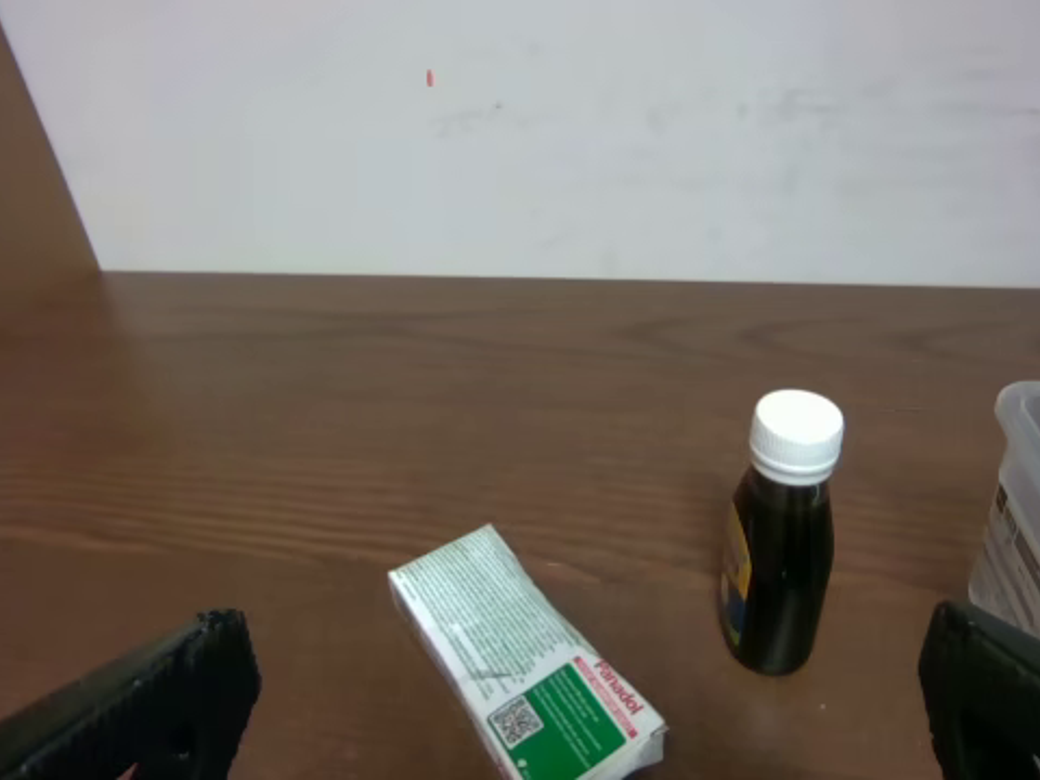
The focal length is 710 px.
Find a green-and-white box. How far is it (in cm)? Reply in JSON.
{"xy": [521, 683], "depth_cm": 24.1}
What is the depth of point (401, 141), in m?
0.568
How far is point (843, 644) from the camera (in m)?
0.287
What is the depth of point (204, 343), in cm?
53.9
